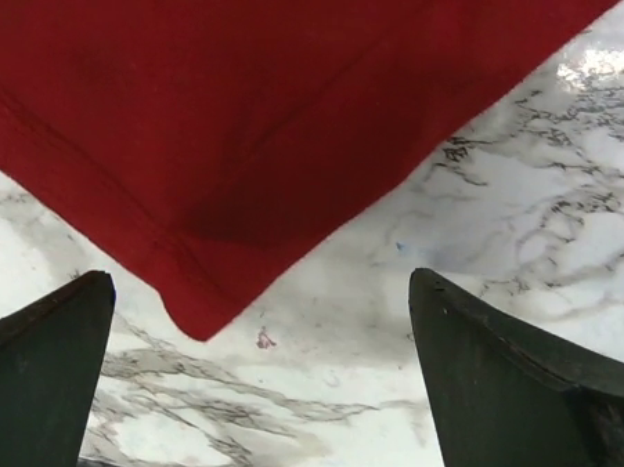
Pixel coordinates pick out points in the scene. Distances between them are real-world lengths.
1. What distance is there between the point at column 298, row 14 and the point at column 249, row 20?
~1 centimeter
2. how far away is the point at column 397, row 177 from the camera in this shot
~14 centimeters
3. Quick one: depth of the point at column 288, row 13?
~12 centimeters
